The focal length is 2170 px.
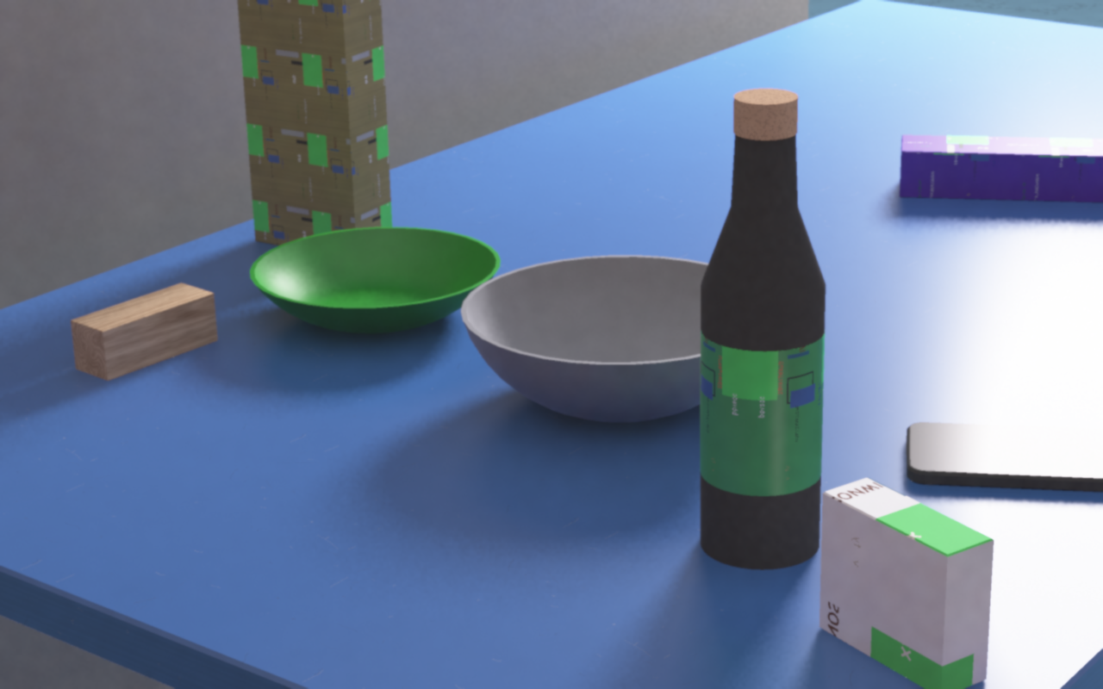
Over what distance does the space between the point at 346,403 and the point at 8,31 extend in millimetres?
421

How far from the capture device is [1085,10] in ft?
18.30

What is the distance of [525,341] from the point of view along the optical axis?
131.1 centimetres

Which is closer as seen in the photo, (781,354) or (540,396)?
(781,354)

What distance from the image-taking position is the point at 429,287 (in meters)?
1.45

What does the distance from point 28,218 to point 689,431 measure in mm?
571

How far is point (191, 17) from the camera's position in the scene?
5.368 ft

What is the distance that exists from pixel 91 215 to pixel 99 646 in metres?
0.60

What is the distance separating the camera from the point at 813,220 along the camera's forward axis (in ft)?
5.21

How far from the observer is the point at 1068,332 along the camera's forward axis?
1.36m

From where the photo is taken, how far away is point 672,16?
2150 millimetres

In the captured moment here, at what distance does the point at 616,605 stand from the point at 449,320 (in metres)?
0.41

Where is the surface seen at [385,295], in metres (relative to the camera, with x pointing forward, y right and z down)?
(1.442, -0.110, -0.032)

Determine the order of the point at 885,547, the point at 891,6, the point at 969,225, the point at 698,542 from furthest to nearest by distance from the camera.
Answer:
the point at 891,6, the point at 969,225, the point at 698,542, the point at 885,547

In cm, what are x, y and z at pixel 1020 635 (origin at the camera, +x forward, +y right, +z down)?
(100.0, 21.6, 13.4)

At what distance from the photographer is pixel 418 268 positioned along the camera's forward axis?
4.818ft
